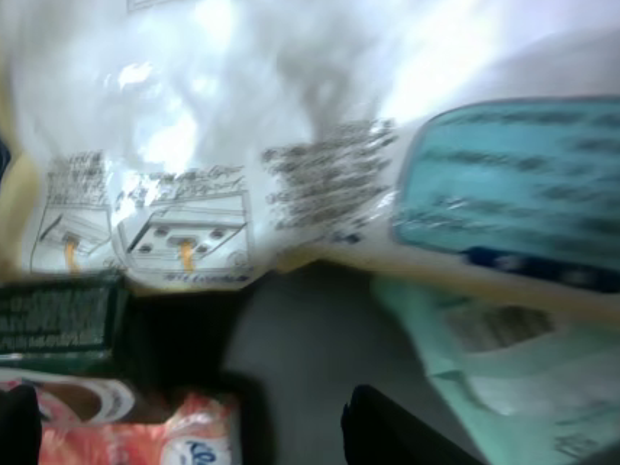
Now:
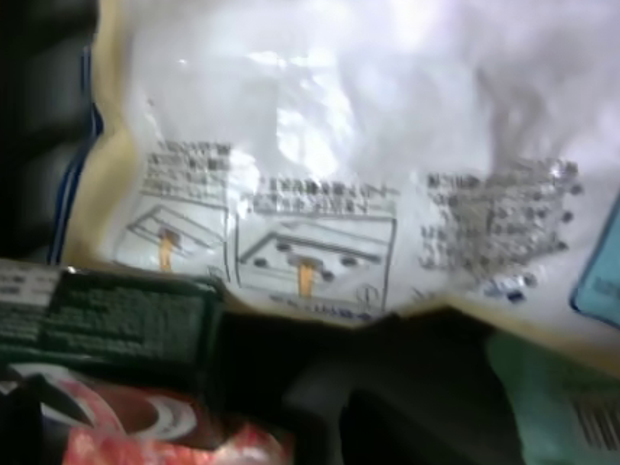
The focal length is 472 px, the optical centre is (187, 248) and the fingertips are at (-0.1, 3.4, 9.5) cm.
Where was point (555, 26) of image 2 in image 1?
[336, 12]
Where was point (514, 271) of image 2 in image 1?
[349, 218]
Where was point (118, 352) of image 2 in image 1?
[38, 347]
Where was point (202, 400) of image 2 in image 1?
[123, 377]
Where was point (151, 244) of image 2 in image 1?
[57, 250]
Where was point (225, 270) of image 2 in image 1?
[119, 260]
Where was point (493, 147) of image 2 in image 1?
[311, 119]
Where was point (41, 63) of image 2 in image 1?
out of view
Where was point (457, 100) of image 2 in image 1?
[268, 86]
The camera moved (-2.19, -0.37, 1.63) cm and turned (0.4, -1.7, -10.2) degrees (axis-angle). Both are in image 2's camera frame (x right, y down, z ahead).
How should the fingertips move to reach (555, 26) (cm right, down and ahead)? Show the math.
Same point in image 1: (336, 12)
Lens distortion: small
Corrected for the turn = (336, 12) rotated by (-0.4, 1.7, 10.2) degrees = (391, 45)
Shift in x = 391 - 555 = -164 px
Pixels from centre = 391 - 187 = 204 px
Depth = (focal length * move right - pixels from centre * move ahead) / shift = (472 * (-2.19) - 204 * 1.63) / (-164) = (-1033.68 - 332.52) / (-164) = -1366.2 / (-164) = 8.3 cm
Right of the camera = (x - centre x) * depth / focal length = (555 - 187) * 8.3 / 472 = 6.5 cm
Down from the camera = (y - centre y) * depth / focal length = (26 - 248) * 8.3 / 472 = -3.9 cm
Offset = (right, down, depth) - fingertips = (6.5, -3.9, 8.3) - (-0.1, 3.4, 9.5) = (6.6, -7.3, -1.2) cm
Would closing now pinch that exact spot? no
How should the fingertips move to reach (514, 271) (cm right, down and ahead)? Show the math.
Same point in image 1: (349, 218)
Lens distortion: small
Corrected for the turn = (349, 218) rotated by (-0.4, 1.7, 10.2) degrees = (367, 252)
Shift in x = 367 - 514 = -147 px
Pixels from centre = 367 - 187 = 180 px
Depth = (focal length * move right - pixels from centre * move ahead) / shift = (472 * (-2.19) - 180 * 1.63) / (-147) = (-1033.68 - 293.4) / (-147) = -1327.08 / (-147) = 9.0 cm
Right of the camera = (x - centre x) * depth / focal length = (514 - 187) * 9.0 / 472 = 6.2 cm
Down from the camera = (y - centre y) * depth / focal length = (271 - 248) * 9.0 / 472 = 0.4 cm
Offset = (right, down, depth) - fingertips = (6.2, 0.4, 9.0) - (-0.1, 3.4, 9.5) = (6.3, -3.0, -0.5) cm
Would closing now pinch that exact spot? no
